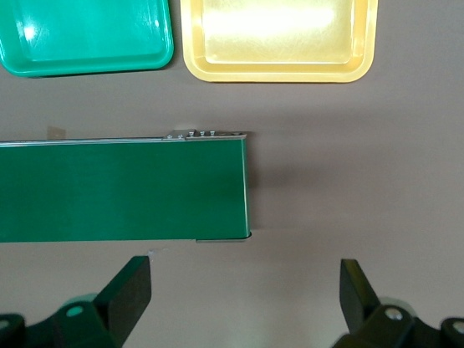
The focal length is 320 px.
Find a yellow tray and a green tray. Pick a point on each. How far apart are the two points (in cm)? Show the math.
Yellow tray: pixel (279, 12), depth ≈ 45.9 cm
Green tray: pixel (84, 9), depth ≈ 46.2 cm
Offset across the image ≈ 28.2 cm
Depth offset = 46.2 - 45.9 = 0.3 cm
Total distance = √(offset across the image² + depth offset²) = √(28.2² + 0.3²) = 28.2 cm
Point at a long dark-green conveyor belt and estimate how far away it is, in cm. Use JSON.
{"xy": [116, 189], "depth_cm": 46.1}
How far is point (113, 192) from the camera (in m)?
0.46
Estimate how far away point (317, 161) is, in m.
0.52
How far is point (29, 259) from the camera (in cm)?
57.2
